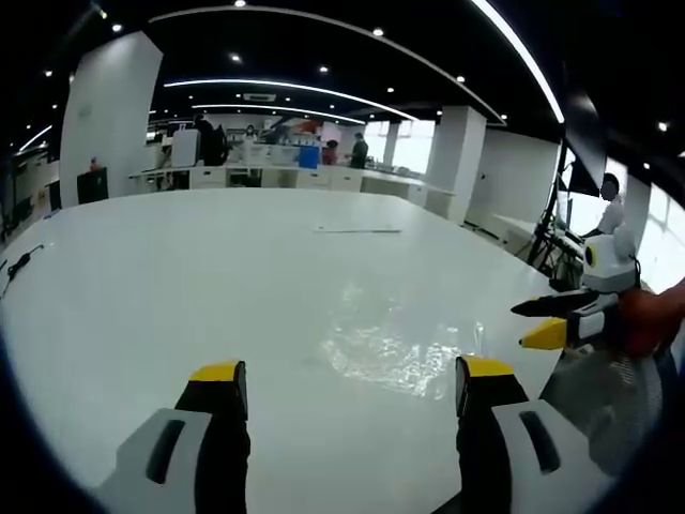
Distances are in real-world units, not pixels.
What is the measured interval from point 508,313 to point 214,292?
0.53 m

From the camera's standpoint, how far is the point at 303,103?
525.6 cm

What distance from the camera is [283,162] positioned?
2345 mm

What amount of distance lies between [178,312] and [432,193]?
403.6 centimetres

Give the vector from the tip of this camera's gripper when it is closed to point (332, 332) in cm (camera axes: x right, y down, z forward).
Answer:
(-1.8, 4.3, 14.8)

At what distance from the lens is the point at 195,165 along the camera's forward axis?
1758mm

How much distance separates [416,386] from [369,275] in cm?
23.8

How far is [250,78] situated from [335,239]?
5.22 m

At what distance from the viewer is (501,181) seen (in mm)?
4016

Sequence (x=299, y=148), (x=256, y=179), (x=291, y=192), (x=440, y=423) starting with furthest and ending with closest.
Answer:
(x=256, y=179), (x=299, y=148), (x=291, y=192), (x=440, y=423)

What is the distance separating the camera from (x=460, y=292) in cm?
41.7

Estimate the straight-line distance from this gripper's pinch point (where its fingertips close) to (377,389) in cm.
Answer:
12.1

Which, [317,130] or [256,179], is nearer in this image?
[256,179]

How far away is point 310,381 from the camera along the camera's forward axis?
0.20 m

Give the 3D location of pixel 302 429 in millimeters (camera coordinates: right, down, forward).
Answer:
(-40, 148, 151)

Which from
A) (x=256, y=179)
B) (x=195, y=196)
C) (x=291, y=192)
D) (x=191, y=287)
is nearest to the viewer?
(x=191, y=287)

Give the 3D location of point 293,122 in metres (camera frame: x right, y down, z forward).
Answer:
(-1.495, -3.678, 5.284)

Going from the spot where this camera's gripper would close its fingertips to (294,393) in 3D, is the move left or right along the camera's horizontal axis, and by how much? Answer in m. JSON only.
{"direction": "left", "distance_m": 0.049}

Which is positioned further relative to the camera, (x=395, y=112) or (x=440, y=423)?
(x=395, y=112)

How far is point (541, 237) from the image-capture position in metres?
0.73

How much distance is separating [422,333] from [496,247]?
736 millimetres

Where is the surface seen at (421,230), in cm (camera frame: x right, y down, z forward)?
(25.8, -9.5, 77.7)

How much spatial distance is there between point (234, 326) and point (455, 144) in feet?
15.55

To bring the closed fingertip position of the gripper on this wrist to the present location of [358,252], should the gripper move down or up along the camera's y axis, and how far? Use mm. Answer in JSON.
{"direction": "up", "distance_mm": 62}

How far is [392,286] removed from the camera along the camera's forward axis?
39.8 cm

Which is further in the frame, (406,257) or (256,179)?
(256,179)

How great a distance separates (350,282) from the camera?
0.39 metres
